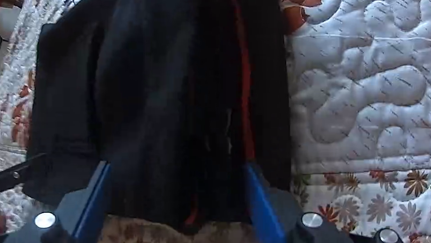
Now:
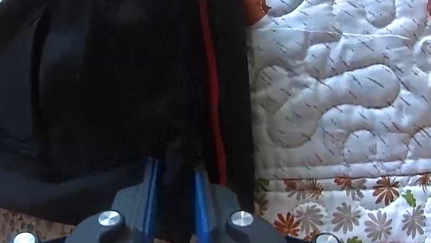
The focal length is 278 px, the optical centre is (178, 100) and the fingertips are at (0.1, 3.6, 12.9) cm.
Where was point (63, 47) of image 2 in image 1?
[115, 59]
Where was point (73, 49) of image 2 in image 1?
[123, 61]
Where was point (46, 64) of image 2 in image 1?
[100, 75]
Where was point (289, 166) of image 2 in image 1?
[328, 161]
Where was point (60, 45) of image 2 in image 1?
[112, 58]
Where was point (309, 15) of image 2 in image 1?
[344, 22]
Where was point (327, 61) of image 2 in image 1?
[361, 63]
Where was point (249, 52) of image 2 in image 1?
[290, 58]
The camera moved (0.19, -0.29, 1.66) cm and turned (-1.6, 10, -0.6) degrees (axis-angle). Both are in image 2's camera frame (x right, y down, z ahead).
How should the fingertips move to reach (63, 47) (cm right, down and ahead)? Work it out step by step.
Match in image 1: (115, 59)
Lens distortion: too large to triangulate
Estimated depth ~ 14.1 cm
Right of the camera ~ -6.3 cm
Down from the camera ~ -2.9 cm
From the fingertips = (right, down, depth) - fingertips = (-6.3, -2.9, 14.1) - (0.1, 3.6, 12.9) = (-6.4, -6.5, 1.2) cm
Would the fingertips close on that exact spot? no
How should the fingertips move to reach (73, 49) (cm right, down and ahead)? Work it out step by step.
Match in image 1: (123, 61)
Lens distortion: small
With the camera's turn undone = (123, 61) rotated by (1.6, -10, 0.6) degrees = (70, 50)
Disparity in x = 70 - 73 = -3 px, too small to triangulate
Estimated depth ~ 13.5 cm
Right of the camera ~ -5.4 cm
Down from the camera ~ -2.6 cm
From the fingertips = (right, down, depth) - fingertips = (-5.4, -2.6, 13.5) - (0.1, 3.6, 12.9) = (-5.5, -6.2, 0.6) cm
Would the fingertips close on that exact spot? no
